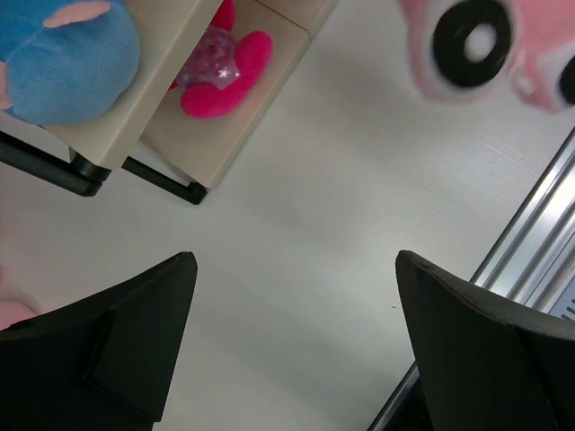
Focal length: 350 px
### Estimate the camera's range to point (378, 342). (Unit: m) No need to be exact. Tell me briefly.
Along the camera's viewing axis, point (378, 342) is 0.44 m out.

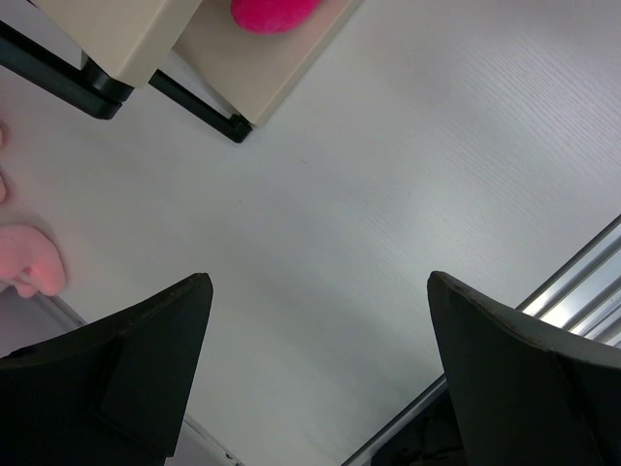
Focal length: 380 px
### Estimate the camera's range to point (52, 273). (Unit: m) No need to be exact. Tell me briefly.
Along the camera's viewing axis, point (52, 273) is 0.46 m out.

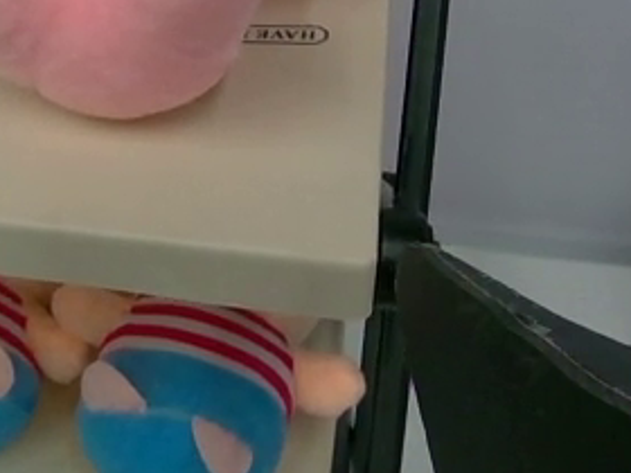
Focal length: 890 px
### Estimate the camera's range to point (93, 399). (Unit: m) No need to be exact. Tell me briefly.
Along the camera's viewing axis, point (93, 399) is 0.34 m out.

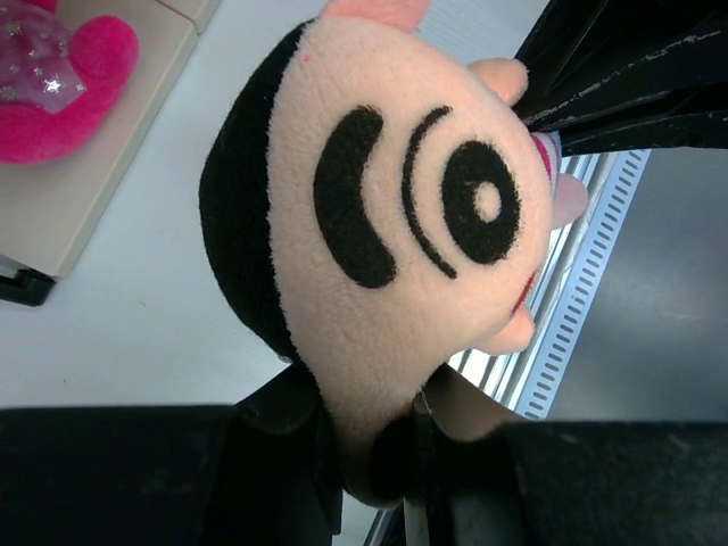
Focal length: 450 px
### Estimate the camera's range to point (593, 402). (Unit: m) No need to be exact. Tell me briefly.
Along the camera's viewing axis, point (593, 402) is 0.48 m out.

